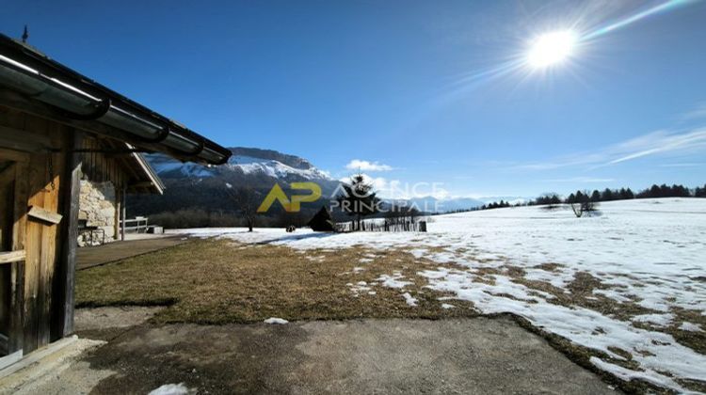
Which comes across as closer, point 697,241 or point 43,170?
point 43,170

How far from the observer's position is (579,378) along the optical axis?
2.84 metres

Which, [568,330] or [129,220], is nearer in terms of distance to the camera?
[568,330]

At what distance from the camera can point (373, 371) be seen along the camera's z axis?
9.93ft

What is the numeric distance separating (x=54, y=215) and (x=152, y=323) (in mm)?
2013

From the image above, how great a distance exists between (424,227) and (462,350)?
20.7 meters

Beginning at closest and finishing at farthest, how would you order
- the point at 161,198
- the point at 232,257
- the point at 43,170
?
the point at 43,170, the point at 232,257, the point at 161,198

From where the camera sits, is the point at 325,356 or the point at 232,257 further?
the point at 232,257

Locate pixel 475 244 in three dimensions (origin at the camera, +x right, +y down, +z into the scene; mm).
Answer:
(5645, 2185, 12797)

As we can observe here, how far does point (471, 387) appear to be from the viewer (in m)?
2.73

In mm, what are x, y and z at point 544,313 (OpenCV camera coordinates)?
(3176, 1928, 4617)

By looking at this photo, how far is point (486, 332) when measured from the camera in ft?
13.0

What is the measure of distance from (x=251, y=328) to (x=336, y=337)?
1.30 metres

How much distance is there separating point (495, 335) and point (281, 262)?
22.8ft

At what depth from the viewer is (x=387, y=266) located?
27.7 ft

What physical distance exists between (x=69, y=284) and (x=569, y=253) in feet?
43.0

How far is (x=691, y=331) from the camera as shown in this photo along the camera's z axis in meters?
3.87

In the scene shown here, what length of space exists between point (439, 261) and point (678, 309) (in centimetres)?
515

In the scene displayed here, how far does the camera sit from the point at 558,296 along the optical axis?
545cm

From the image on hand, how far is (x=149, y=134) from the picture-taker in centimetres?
331

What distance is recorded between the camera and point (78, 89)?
2.42m

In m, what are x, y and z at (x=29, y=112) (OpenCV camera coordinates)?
(-2.92, -0.77, 2.51)

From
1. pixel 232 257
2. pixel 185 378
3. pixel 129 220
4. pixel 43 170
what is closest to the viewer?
pixel 185 378
